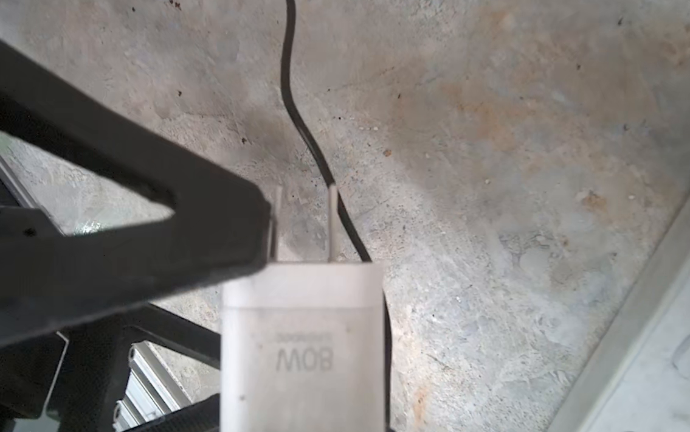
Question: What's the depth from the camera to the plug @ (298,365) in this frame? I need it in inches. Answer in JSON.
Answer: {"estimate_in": 2.9}

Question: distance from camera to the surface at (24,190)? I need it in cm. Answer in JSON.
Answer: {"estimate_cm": 30.3}

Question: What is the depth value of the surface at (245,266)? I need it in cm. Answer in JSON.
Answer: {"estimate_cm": 6.9}

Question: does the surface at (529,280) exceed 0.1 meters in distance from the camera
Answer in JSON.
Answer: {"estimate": true}

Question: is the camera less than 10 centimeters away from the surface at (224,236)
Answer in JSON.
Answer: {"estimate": true}

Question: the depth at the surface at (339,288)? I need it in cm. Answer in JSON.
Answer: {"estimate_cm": 7.5}

